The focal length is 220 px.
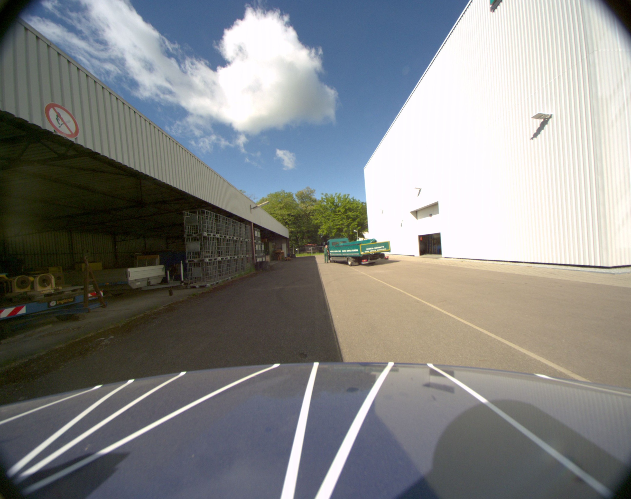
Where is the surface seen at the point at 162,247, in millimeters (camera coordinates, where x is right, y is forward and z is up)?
(-19432, 27915, 546)

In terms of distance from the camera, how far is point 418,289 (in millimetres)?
8197

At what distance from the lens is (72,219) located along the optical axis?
13683mm

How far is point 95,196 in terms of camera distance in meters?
11.3

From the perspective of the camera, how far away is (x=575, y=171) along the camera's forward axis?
7974mm

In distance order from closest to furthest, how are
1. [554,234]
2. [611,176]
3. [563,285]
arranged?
[563,285] < [611,176] < [554,234]

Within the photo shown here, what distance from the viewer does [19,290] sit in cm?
477

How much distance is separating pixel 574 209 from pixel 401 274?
6752 millimetres

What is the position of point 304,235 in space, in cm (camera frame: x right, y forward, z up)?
(-363, 6822, 496)

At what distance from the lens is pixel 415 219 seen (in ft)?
70.7

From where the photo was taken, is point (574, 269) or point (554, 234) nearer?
point (574, 269)

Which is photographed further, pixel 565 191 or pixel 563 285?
pixel 565 191

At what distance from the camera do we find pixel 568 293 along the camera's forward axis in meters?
5.86

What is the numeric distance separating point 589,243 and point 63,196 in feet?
72.8

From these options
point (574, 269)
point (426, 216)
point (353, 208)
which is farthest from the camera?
point (353, 208)

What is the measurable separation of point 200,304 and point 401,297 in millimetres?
6627

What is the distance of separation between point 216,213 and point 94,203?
7.63m

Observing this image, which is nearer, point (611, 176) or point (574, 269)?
point (611, 176)

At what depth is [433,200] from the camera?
1728cm

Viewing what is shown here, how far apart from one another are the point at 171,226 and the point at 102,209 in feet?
24.6

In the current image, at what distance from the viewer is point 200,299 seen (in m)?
8.18

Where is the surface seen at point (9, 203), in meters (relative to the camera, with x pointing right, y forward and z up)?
(-14.73, 10.63, 2.32)

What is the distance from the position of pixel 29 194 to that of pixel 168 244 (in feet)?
66.2
